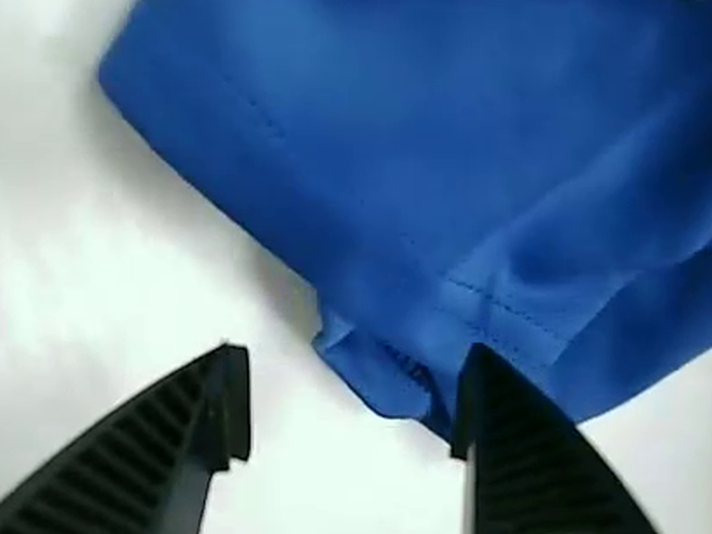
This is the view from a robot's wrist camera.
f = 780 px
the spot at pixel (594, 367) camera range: 18.1 centimeters
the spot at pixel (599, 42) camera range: 14.5 centimeters
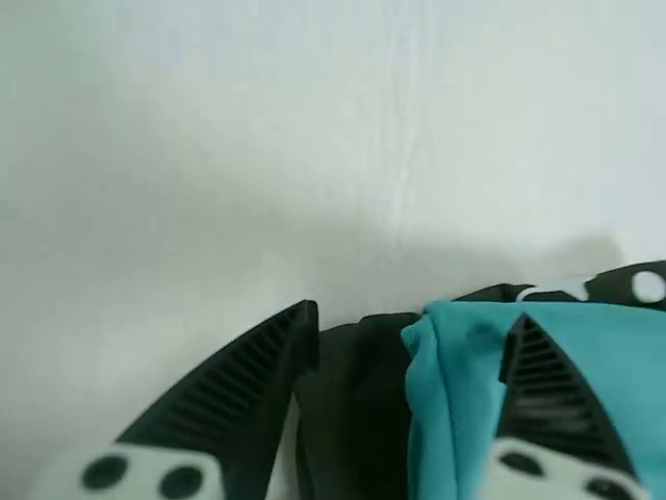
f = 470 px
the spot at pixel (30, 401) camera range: 16.6 centimeters
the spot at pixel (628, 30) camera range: 20.2 centimeters
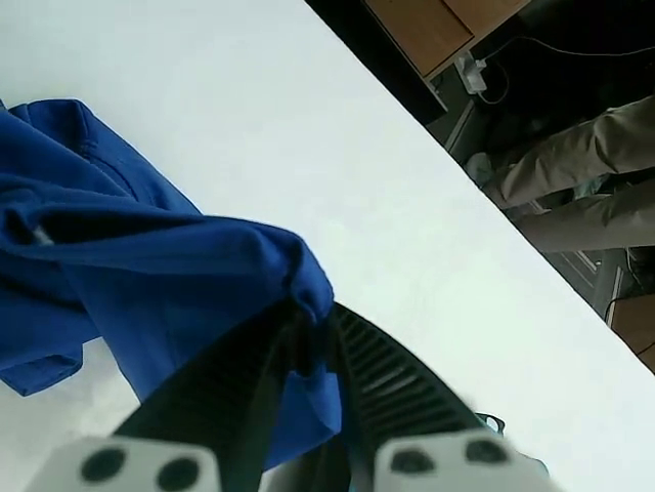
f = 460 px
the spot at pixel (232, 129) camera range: 29.8 centimeters
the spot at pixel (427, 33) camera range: 107.5 centimeters
